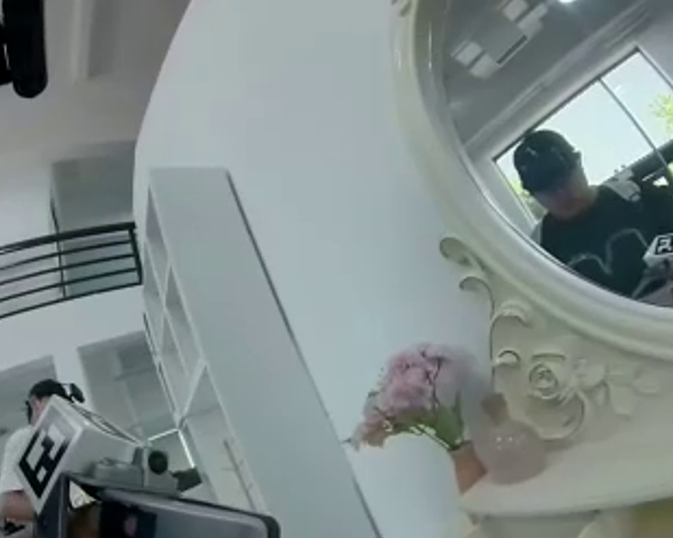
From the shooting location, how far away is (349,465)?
74.9cm

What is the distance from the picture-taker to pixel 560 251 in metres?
0.353

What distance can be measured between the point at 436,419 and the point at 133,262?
156.93 inches

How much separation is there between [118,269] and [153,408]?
1.605 m

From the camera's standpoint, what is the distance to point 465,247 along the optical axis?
1.412 ft

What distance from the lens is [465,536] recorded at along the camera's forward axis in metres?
0.264

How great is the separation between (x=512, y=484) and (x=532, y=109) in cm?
47.2

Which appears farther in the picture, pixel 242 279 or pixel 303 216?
pixel 242 279

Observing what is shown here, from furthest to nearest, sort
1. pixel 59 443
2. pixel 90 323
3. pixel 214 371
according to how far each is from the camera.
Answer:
pixel 90 323 → pixel 214 371 → pixel 59 443

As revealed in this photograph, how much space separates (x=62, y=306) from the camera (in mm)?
2621

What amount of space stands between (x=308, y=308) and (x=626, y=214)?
0.676 metres

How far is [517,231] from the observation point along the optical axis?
386 millimetres

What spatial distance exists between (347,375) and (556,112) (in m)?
0.627

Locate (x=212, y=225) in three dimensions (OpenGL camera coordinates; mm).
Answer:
(-365, 140, -990)

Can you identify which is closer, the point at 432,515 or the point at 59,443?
the point at 59,443

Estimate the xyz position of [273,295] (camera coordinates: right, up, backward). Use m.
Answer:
(-0.181, -0.070, -0.948)

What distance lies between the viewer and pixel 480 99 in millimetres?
448

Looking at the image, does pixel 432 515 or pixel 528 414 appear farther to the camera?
pixel 432 515

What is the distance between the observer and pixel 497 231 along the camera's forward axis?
39.1 centimetres

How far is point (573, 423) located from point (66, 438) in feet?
1.622

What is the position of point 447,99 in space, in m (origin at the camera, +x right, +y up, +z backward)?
(0.154, 0.254, -0.474)

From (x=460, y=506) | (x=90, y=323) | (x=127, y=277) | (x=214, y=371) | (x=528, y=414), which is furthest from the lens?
(x=127, y=277)

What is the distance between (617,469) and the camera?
211mm
